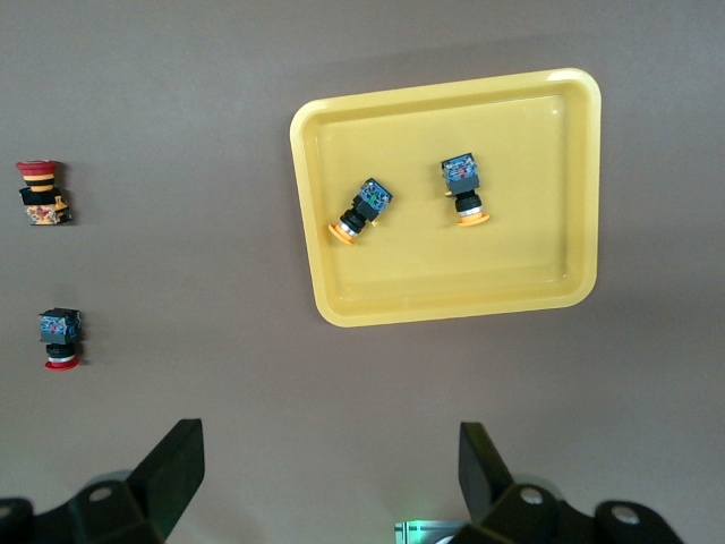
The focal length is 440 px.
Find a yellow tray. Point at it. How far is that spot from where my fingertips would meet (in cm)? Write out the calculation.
Where the fingertips would meet: pixel (336, 433), depth ≈ 16.4 cm
Yellow tray: pixel (442, 87), depth ≈ 45.7 cm
Forward = object depth − fingertip depth = 45.7 − 16.4 = 29.3 cm
Right of the fingertips ≈ 9.1 cm
Down from the fingertips ≈ -25.4 cm
Distance = √(forward² + right² + down²) = √(29.3² + 9.1² + (-25.4)²) = 39.8 cm
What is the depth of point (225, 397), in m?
0.606
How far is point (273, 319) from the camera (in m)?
0.570
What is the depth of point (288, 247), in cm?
54.3
